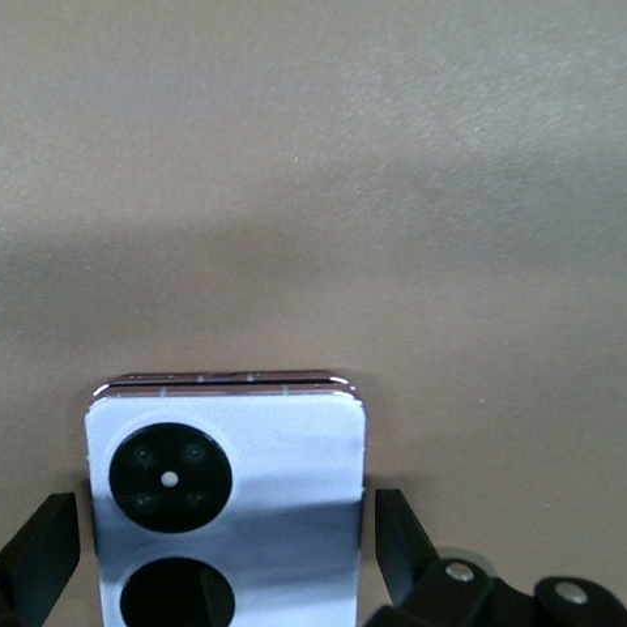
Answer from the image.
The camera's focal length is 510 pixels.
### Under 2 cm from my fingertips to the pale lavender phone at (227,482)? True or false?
False.

